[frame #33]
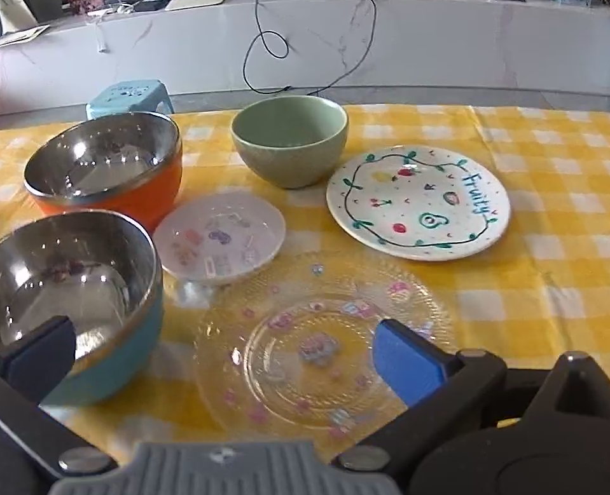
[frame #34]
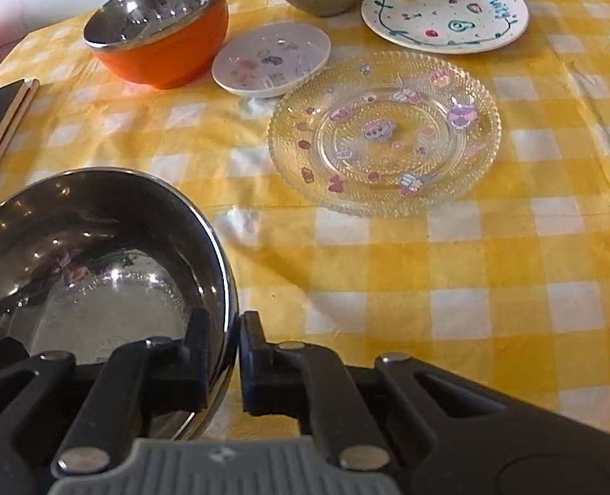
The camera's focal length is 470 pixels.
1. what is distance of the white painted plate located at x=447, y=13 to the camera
about 344 mm
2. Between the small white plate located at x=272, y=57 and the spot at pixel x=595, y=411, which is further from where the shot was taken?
the small white plate located at x=272, y=57
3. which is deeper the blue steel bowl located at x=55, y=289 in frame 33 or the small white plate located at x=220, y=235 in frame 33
the small white plate
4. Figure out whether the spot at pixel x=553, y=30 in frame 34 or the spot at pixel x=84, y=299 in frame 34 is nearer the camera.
the spot at pixel x=84, y=299 in frame 34
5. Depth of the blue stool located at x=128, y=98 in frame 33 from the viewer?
about 1155 mm
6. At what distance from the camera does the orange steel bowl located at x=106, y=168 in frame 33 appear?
about 346 mm
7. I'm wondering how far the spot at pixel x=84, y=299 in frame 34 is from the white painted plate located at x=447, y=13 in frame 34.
about 340 mm
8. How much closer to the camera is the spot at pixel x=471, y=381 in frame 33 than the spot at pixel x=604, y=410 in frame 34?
89 mm
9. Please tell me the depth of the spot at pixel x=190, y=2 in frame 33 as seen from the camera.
about 1325 mm
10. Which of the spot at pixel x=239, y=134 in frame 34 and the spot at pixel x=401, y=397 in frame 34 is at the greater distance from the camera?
the spot at pixel x=239, y=134 in frame 34
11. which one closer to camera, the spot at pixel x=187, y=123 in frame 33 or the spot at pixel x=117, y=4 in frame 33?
the spot at pixel x=187, y=123 in frame 33
